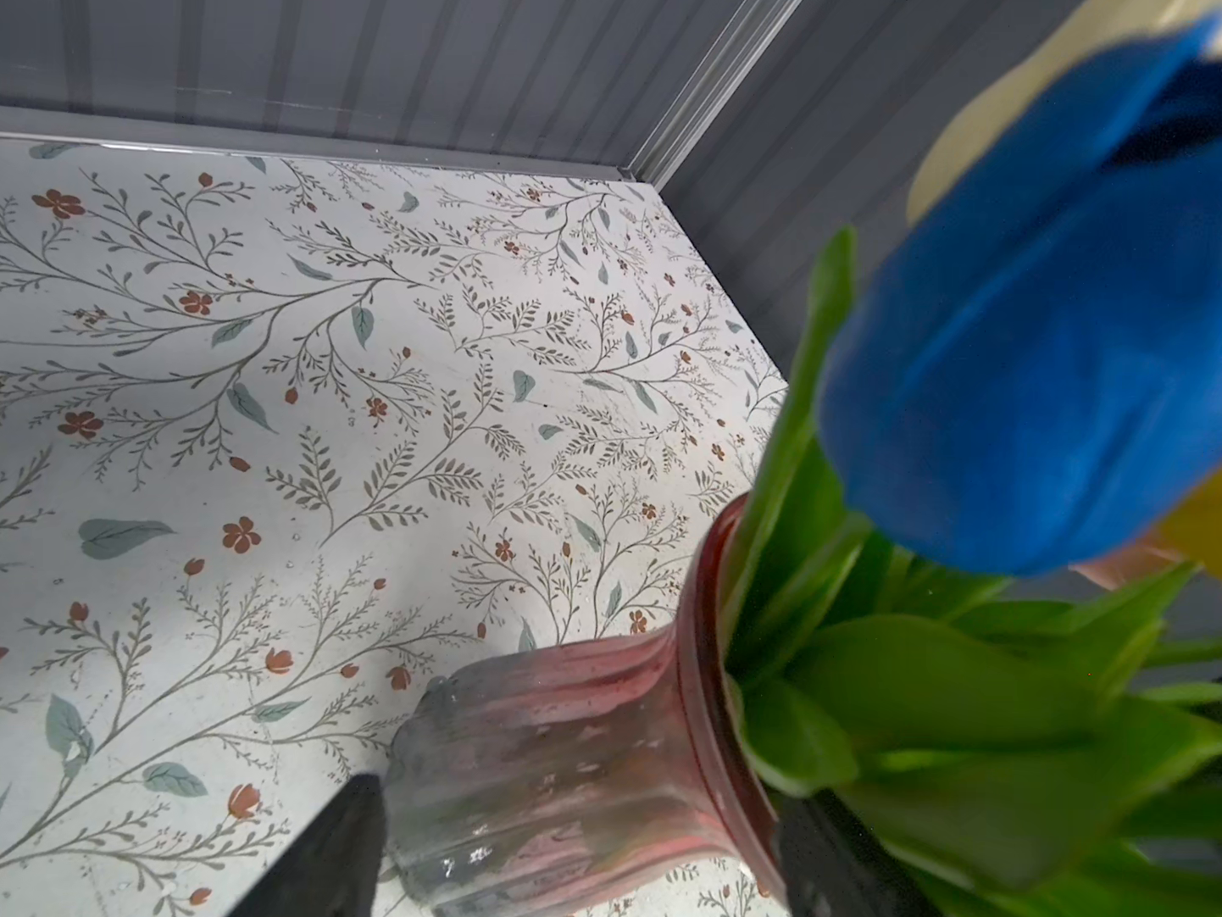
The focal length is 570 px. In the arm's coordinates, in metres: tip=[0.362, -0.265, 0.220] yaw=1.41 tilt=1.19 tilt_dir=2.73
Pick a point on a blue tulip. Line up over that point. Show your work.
Blue tulip: at (1108, 309)
Going straight down, the gripper lands at: (316, 878)
Gap right in the picture ≈ -0.010 m, after correcting for the viewing angle (in raw pixels, the point is right of the landing spot)
Gap up in the picture ≈ 0.018 m
Picture right, in the arm's axes = (cos(yaw), sin(yaw)) = (cos(1.41), sin(1.41)) = (0.160, 0.987)
Picture up, in the arm's axes = (-sin(yaw), cos(yaw)) = (-0.987, 0.160)
Move = gap right × picture right + gap up × picture up = -0.010 × (0.160, 0.987) + 0.018 × (-0.987, 0.160) = (-0.019, -0.007) m
New position = tip + move = (0.362, -0.265) + (-0.019, -0.007) = (0.343, -0.272) m
Length of the move = √((-0.019)² + (-0.007)²) = 0.02025 m
Lined up already (within 0.02 m)? 0.02025 ≥ 0.02, so no
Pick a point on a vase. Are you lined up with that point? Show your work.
Vase: at (571, 775)
Going straight down, the gripper lands at: (316, 878)
Gap right in the picture ≈ 0.041 m
Gap up in the picture ≈ 0.019 m
Picture right, in the arm's axes = (cos(yaw), sin(yaw)) = (cos(1.41), sin(1.41)) = (0.160, 0.987)
Picture up, in the arm's axes = (-sin(yaw), cos(yaw)) = (-0.987, 0.160)
Move = gap right × picture right + gap up × picture up = 0.041 × (0.160, 0.987) + 0.019 × (-0.987, 0.160) = (-0.012, 0.044) m
New position = tip + move = (0.362, -0.265) + (-0.012, 0.044) = (0.350, -0.221) m
Length of the move = √((-0.012)² + 0.044²) = 0.046 m
Lined up (within 0.02 m)? 0.046 ≥ 0.02, so no
